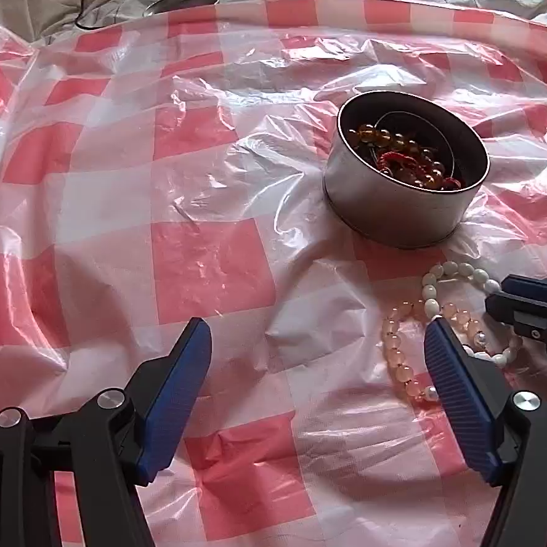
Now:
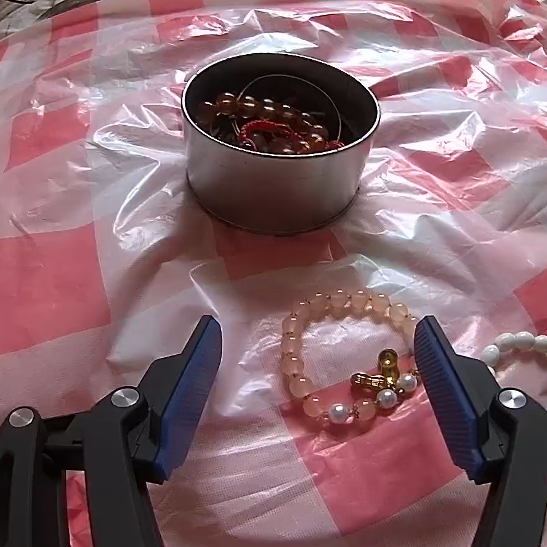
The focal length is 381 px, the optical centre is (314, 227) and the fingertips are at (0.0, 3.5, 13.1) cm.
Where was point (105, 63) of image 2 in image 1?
[239, 71]
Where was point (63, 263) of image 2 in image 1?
[230, 251]
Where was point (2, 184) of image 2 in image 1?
[155, 171]
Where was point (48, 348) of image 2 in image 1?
[217, 321]
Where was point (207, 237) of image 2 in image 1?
[347, 243]
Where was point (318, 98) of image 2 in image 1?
[434, 136]
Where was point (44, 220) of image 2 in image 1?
[207, 210]
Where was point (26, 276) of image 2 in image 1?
[192, 258]
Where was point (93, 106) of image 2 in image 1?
[233, 111]
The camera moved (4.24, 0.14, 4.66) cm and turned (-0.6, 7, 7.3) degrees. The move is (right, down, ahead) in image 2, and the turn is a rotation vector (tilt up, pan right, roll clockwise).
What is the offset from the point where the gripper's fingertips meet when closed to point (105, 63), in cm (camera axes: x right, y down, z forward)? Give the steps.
Match in image 1: (239, 71)
Lens distortion: too large to triangulate
Depth ≈ 23.4 cm
Right of the camera ≈ -15.7 cm
Down from the camera ≈ -12.2 cm
From the fingertips = (right, down, depth) - fingertips = (-15.7, -12.2, 23.4) - (0.0, 3.5, 13.1) = (-15.7, -15.7, 10.3) cm
Is that point where the fingertips would close? no
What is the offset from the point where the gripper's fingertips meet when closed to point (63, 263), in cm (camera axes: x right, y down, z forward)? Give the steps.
Match in image 1: (230, 251)
Lens distortion: too large to triangulate
Depth ≈ 13.3 cm
Right of the camera ≈ -10.4 cm
Down from the camera ≈ 1.5 cm
From the fingertips = (right, down, depth) - fingertips = (-10.4, 1.5, 13.3) - (0.0, 3.5, 13.1) = (-10.4, -2.0, 0.2) cm
Is that point where the fingertips would close? no
